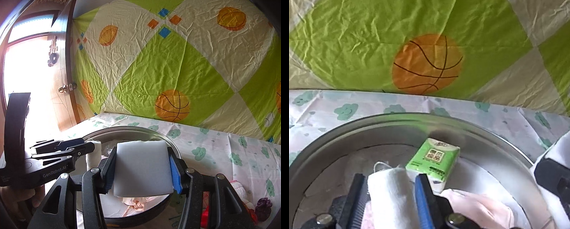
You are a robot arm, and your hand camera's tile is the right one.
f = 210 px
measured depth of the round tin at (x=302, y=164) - 175 millimetres
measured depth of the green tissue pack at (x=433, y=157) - 247 millimetres
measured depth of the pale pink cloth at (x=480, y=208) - 190 millimetres
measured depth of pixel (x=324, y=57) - 369 millimetres
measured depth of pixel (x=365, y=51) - 377 millimetres
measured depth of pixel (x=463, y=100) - 483 millimetres
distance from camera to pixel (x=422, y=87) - 450 millimetres
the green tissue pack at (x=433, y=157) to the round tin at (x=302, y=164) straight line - 151 millimetres
